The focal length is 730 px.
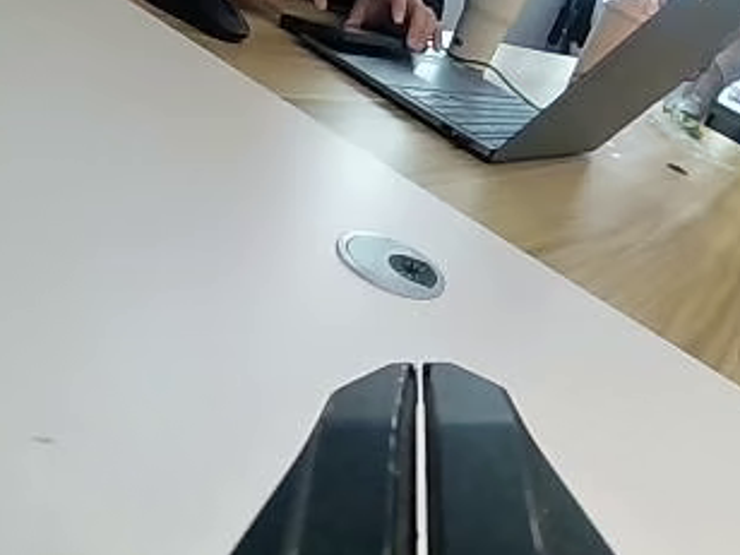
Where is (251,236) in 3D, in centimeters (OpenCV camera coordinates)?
(-5.8, -1.9, 36.7)

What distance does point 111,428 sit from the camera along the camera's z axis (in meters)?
0.219

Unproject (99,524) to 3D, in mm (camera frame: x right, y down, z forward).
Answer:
(-71, 65, 187)

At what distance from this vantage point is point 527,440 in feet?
0.245

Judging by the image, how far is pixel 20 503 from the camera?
0.185 metres

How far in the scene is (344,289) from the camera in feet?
1.169

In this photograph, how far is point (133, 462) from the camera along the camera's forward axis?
0.211 m

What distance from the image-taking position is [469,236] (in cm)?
48.1

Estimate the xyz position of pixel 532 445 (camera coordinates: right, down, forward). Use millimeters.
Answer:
(17, 17, 74)

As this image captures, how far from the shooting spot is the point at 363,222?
437 millimetres

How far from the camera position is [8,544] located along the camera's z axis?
0.570ft

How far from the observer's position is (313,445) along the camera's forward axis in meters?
0.076
